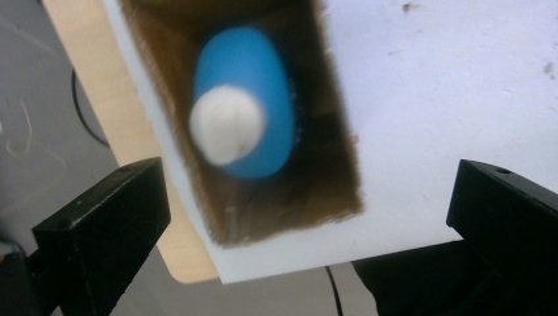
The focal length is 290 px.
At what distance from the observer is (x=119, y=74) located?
35.4cm

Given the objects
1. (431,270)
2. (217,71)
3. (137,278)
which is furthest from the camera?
(137,278)

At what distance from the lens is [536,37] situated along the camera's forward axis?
0.261m

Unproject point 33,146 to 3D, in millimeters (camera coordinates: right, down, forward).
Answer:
(-1014, -48, 1169)

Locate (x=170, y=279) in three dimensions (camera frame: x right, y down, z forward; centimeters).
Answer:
(-46.5, 51.8, 121.3)

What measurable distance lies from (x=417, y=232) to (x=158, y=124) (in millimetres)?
335

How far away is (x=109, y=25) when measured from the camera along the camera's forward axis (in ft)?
1.110

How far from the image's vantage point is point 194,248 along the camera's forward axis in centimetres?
39.3

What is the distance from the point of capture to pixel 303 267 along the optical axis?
360 mm

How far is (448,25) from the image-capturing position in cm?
26.9

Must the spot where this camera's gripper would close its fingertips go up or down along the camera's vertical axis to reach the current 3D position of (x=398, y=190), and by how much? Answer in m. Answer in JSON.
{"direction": "down", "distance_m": 0.028}

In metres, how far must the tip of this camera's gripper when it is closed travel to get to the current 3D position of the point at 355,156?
0.214

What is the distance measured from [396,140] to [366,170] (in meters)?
0.045

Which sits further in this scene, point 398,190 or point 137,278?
point 137,278

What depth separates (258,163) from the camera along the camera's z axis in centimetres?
14.6

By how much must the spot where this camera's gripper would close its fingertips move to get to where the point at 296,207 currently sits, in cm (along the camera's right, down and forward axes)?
(0.2, 2.5, 7.7)

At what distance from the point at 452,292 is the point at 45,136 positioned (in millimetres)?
1432

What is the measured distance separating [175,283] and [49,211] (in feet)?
2.120

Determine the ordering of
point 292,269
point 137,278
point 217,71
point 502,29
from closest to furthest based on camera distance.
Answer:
point 217,71
point 502,29
point 292,269
point 137,278

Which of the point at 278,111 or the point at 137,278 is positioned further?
the point at 137,278

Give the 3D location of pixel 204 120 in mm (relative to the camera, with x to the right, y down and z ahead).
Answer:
(-31, -16, 120)

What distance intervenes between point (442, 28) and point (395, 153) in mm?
128

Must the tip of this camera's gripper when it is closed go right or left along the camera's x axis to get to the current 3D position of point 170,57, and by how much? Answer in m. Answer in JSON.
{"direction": "left", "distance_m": 0.077}

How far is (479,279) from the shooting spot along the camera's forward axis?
0.365 m

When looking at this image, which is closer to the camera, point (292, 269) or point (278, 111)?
point (278, 111)

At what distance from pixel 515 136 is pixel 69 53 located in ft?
1.709

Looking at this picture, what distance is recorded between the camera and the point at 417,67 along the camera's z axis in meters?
0.282
